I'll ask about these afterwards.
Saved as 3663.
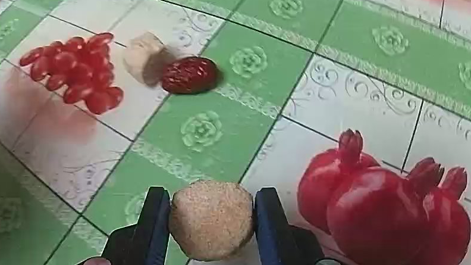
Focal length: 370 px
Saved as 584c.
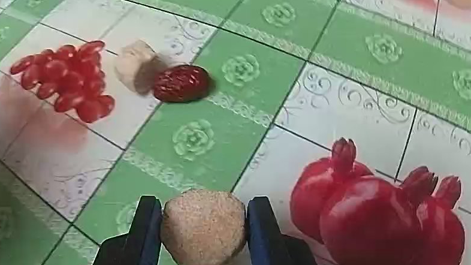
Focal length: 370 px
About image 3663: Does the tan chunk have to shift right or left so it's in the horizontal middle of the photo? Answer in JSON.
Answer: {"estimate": "right"}
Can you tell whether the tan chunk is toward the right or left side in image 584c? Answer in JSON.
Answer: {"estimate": "left"}
